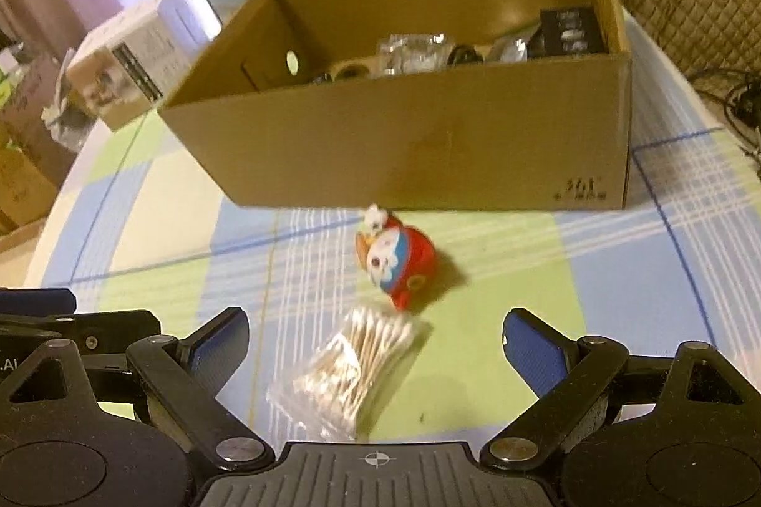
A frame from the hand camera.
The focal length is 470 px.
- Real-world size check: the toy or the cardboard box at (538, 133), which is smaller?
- The toy
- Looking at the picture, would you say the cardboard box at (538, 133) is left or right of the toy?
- Right
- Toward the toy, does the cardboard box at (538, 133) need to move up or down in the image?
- Down
